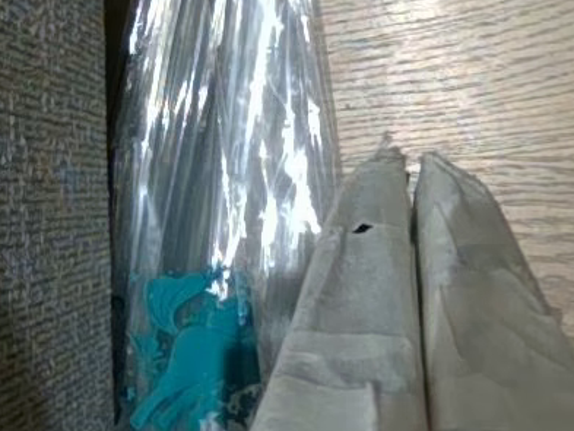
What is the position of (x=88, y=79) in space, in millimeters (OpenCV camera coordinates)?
(-87, -59, 424)

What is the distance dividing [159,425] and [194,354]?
4.0cm

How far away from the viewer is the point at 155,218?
499 mm

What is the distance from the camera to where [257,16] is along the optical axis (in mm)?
528

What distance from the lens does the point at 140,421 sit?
1.575ft

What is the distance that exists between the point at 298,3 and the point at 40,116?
0.720 feet

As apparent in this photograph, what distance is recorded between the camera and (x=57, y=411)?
371 millimetres

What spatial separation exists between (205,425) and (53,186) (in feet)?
0.522

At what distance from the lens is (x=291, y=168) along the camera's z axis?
1.708 feet

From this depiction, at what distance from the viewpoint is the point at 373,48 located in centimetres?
56.2

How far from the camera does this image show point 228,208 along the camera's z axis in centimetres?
50.1

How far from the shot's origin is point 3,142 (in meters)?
0.325

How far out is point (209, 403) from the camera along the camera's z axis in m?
0.472

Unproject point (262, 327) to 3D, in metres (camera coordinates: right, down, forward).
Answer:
(-0.012, 0.058, 0.485)

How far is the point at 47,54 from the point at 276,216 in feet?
0.575

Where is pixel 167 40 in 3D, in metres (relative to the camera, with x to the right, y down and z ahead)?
(-0.065, -0.094, 0.521)
